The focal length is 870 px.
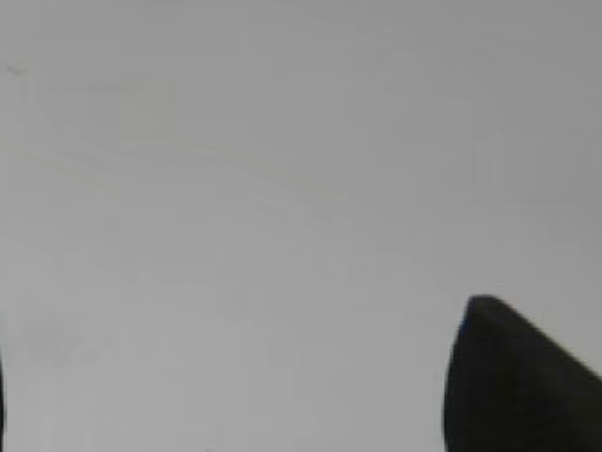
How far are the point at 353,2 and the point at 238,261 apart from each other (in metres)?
0.175

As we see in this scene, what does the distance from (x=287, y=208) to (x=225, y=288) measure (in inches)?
1.93

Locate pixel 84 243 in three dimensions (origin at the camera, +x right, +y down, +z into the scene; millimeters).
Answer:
(-93, 8, 369)

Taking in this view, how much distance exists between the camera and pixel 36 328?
345 mm

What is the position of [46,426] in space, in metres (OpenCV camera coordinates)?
(-0.095, 0.075, 0.323)

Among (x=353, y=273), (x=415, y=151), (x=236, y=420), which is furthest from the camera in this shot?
(x=415, y=151)

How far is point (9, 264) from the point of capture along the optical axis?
1.186ft

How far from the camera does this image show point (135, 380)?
335mm

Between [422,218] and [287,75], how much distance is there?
0.105 metres

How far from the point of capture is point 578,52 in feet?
1.475

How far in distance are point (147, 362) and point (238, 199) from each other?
0.285ft

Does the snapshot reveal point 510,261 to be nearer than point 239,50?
Yes

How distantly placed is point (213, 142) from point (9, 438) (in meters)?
0.160

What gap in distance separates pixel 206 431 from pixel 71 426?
50 mm

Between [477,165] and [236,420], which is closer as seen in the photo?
[236,420]

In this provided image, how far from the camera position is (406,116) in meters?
0.420

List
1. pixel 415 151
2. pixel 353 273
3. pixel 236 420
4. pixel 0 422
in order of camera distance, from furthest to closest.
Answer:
pixel 415 151 → pixel 353 273 → pixel 236 420 → pixel 0 422

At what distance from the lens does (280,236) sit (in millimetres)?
377

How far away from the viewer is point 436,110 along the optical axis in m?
0.423

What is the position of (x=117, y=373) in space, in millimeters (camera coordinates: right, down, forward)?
(-71, 57, 336)

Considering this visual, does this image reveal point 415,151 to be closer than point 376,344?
No

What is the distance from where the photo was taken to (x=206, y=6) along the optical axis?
0.459m

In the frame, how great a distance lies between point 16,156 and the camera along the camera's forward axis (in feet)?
1.293
